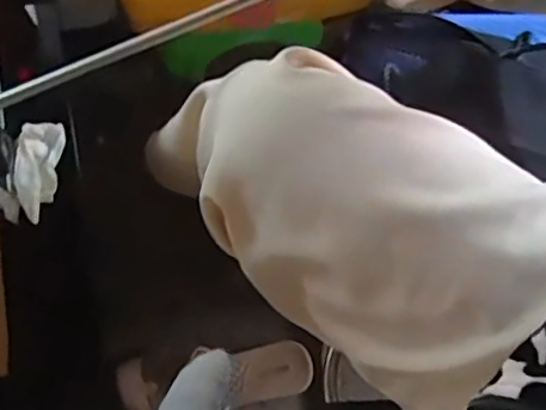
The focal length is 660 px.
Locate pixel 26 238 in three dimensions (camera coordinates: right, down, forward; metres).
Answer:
(-0.267, 0.037, 0.709)

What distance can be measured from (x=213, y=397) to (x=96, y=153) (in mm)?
725

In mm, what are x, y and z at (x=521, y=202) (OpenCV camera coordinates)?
(154, 0, 418)

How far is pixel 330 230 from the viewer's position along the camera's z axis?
1.339ft

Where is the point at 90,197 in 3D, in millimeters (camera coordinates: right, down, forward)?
(-207, -7, 747)

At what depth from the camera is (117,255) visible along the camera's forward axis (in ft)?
2.506

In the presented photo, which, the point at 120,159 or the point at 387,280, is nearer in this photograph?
the point at 387,280

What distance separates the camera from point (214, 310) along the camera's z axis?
0.807 metres

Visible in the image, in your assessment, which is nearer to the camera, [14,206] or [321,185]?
[321,185]

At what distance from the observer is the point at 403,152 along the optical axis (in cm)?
41.1

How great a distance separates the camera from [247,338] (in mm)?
818

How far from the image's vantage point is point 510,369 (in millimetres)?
290

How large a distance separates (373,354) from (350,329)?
0.023 metres

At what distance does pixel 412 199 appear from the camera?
404 mm

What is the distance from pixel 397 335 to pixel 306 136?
146mm

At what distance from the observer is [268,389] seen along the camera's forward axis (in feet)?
2.658

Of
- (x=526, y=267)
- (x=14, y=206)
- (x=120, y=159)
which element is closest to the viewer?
(x=526, y=267)

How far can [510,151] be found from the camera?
567 mm

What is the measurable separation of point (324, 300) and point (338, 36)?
332 mm

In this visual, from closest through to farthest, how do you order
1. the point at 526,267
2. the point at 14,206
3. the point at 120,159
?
the point at 526,267
the point at 14,206
the point at 120,159

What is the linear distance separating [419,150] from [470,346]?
0.130m

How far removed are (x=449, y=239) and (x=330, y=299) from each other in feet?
0.312
